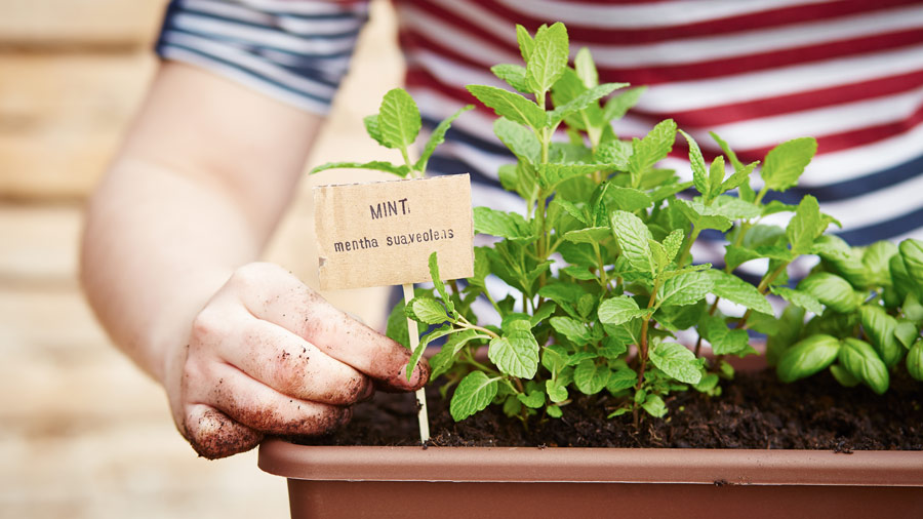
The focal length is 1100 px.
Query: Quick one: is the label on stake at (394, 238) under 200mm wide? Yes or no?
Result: yes
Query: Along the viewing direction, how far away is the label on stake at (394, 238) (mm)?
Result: 543
